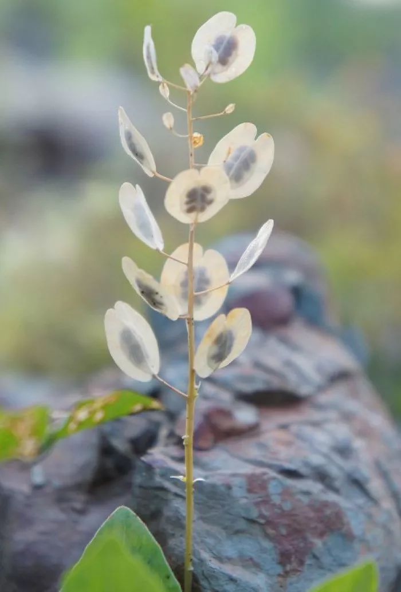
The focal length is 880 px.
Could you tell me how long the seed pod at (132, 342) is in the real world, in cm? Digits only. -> 1.3
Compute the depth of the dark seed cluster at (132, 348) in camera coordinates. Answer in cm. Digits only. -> 13.4
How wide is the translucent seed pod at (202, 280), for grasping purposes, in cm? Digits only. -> 1.2
